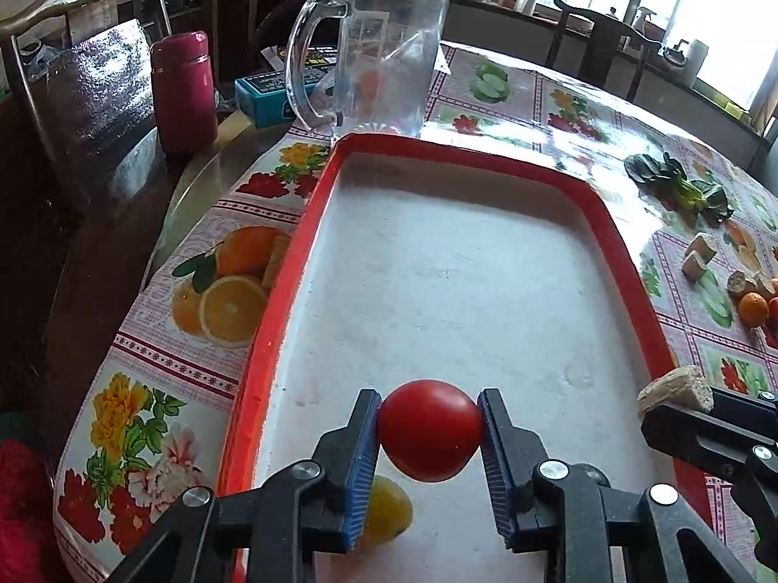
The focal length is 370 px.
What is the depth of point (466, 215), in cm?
26.0
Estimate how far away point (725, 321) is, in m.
0.256
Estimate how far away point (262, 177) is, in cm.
25.7
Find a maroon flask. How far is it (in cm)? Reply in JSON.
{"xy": [184, 89], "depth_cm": 26.4}
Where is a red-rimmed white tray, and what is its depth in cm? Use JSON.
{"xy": [622, 258], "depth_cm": 23.1}
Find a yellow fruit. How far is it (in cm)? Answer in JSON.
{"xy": [389, 512], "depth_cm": 11.3}
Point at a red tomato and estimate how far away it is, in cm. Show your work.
Position in the image: (430, 430)
Endpoints: (387, 396), (469, 460)
Size in the image = sqrt((469 - 387)^2 + (460 - 396)^2) = 104 px
True size: about 3.1 cm
Depth = focal length * true size / size in the image = 370 * 3.1 / 104 = 11.0 cm
